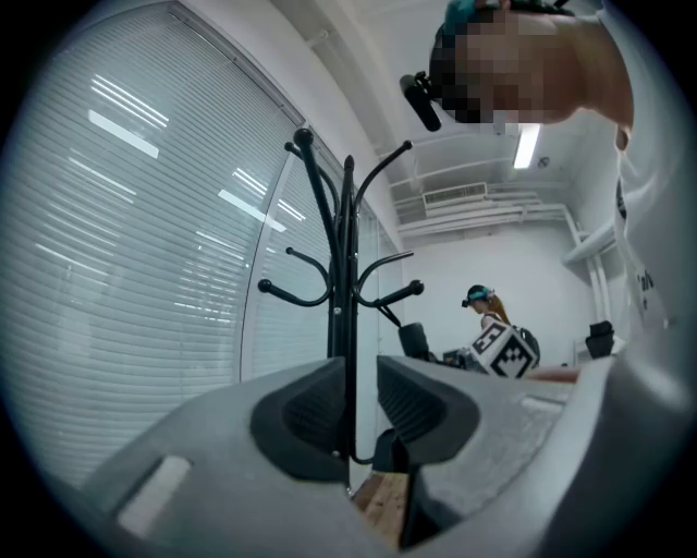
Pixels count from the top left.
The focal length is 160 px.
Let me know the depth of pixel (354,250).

Looks like 33.0 cm.

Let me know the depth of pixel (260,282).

Looks like 25.2 cm.

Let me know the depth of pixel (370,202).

Looks like 170.7 cm.

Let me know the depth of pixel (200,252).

Looks like 40.7 cm.

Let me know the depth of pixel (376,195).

Looks like 197.8 cm.

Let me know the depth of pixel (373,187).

Looks like 190.1 cm.

